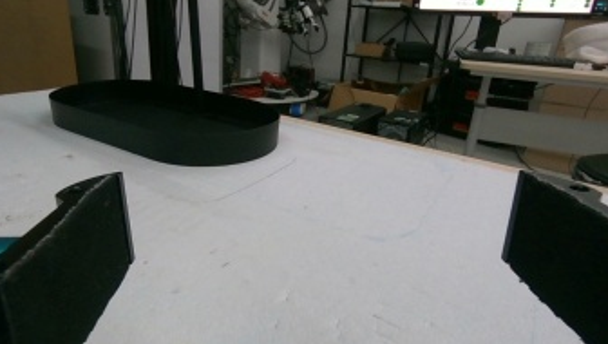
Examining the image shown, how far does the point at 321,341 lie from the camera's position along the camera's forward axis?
0.171m

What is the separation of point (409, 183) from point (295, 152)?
0.115m

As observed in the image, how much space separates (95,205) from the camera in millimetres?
76

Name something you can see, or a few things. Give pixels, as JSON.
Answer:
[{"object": "tray", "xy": [165, 127]}]

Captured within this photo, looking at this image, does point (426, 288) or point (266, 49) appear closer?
point (426, 288)

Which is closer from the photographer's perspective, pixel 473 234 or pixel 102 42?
pixel 473 234

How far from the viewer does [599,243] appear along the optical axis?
2.88 inches

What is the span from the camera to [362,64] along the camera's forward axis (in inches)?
130.68

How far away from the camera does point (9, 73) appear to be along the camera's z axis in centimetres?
164.3

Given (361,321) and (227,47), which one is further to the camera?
(227,47)

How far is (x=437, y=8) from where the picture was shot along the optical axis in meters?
1.567

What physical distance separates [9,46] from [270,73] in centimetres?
197.0

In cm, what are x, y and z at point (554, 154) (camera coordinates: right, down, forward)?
(141.1, -9.7, 232.3)

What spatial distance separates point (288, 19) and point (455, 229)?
308.2cm

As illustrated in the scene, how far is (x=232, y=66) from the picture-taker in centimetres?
308.8

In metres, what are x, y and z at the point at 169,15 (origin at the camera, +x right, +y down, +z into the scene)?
(-0.507, -0.587, 1.433)

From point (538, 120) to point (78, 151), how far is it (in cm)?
174.5

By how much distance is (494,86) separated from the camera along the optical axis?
7.930ft
